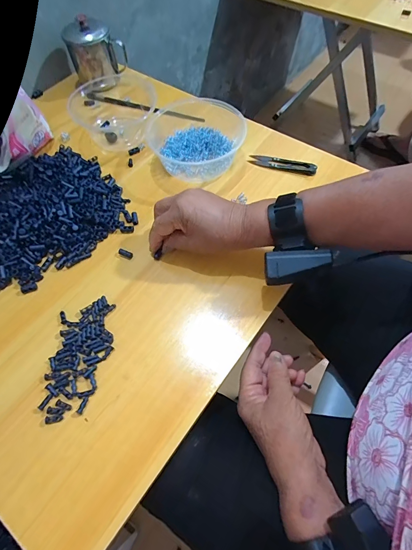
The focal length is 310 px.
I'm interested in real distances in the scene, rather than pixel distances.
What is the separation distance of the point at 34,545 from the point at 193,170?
0.46 metres

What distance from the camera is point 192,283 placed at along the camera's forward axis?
383 millimetres

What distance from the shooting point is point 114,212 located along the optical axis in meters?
0.44

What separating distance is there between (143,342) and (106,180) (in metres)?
0.26

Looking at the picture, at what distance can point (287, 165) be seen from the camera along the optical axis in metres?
0.47

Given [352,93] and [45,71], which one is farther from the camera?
[352,93]

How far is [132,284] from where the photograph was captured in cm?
38.7

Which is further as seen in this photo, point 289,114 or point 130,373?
point 289,114

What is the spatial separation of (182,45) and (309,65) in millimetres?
906

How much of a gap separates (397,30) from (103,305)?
84.1cm

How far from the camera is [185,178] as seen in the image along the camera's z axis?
46.8cm

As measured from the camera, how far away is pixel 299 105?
1.17 meters

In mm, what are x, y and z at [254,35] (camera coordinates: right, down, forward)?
(161, -791, 1015)

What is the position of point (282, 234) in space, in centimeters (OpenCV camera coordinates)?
(8.1, -4.3, 32.9)

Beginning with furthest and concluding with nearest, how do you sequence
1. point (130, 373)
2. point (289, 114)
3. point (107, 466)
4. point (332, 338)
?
point (289, 114), point (332, 338), point (130, 373), point (107, 466)

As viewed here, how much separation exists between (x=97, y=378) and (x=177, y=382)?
8.7cm

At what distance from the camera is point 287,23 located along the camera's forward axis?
3.508 ft

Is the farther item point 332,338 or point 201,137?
point 201,137

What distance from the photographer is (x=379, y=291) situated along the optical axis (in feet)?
1.32

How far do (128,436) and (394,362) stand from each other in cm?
27.5

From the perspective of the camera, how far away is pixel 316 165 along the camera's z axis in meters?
0.46

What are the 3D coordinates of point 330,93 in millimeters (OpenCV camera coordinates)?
(511, -745, 1261)

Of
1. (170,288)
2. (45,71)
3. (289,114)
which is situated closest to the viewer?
(170,288)
